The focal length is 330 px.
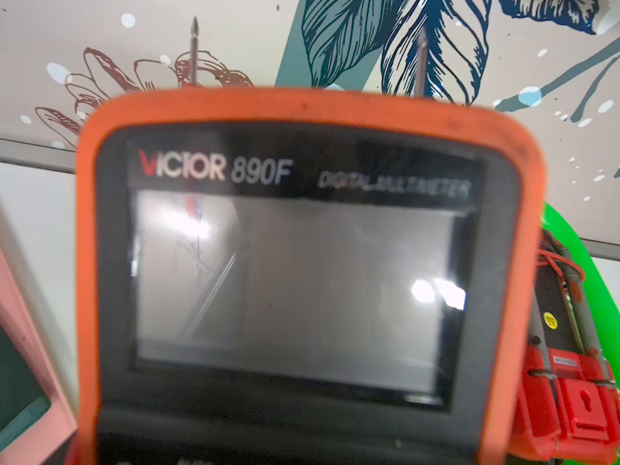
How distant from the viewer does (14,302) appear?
0.221 metres

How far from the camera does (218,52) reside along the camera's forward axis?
275mm

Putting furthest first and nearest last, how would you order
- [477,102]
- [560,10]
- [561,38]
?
[477,102], [561,38], [560,10]

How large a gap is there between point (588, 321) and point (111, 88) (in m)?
0.444

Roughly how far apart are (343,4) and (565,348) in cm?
30.2

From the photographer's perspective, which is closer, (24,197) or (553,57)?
(24,197)

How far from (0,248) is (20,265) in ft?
0.059

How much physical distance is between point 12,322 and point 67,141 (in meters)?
0.184

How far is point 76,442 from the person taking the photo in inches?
2.26

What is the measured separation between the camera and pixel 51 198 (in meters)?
0.270

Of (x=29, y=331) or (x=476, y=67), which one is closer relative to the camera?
(x=29, y=331)

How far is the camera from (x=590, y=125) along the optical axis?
0.399 meters

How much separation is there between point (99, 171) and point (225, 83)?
279 mm

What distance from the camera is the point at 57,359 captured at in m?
0.221

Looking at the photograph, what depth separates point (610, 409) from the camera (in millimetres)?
260

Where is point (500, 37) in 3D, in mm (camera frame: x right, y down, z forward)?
(160, -156, 303)

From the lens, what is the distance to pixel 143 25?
0.813 ft

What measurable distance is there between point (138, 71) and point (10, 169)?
144mm

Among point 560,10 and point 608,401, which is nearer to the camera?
point 608,401

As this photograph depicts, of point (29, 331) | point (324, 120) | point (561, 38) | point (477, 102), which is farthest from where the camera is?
point (477, 102)

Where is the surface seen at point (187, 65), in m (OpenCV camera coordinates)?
(-0.110, -0.139, 0.280)

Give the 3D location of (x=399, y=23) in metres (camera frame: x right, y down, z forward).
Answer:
(0.071, -0.160, 0.279)

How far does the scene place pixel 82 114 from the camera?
297mm
